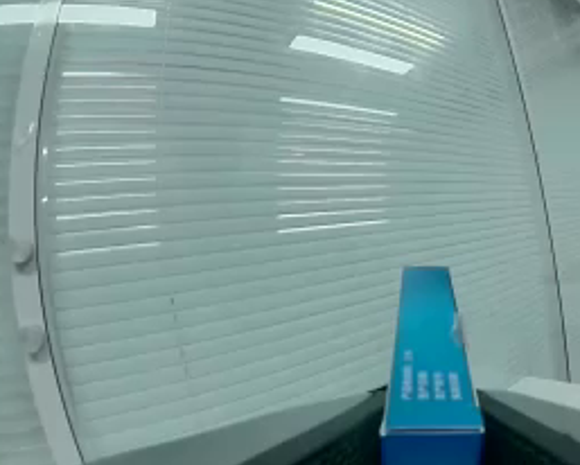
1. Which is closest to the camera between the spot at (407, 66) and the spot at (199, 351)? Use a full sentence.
Checking the spot at (407, 66) against the spot at (199, 351), the one with less depth is the spot at (199, 351).
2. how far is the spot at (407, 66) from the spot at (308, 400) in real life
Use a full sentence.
The 3D distance between the spot at (308, 400) and the spot at (407, 66) comes to 26.6 inches.
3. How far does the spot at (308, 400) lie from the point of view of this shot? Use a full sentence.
From where the picture was taken, the spot at (308, 400) is about 19.9 inches away.
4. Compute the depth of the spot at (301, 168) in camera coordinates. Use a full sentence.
In this image, the depth of the spot at (301, 168) is roughly 21.8 inches.
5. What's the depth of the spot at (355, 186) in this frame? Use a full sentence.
The camera sees the spot at (355, 186) at a depth of 23.0 inches.
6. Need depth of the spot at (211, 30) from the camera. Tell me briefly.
The depth at the spot at (211, 30) is 20.7 inches.
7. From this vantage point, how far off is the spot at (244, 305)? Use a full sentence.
The spot at (244, 305) appears at a camera distance of 19.7 inches.
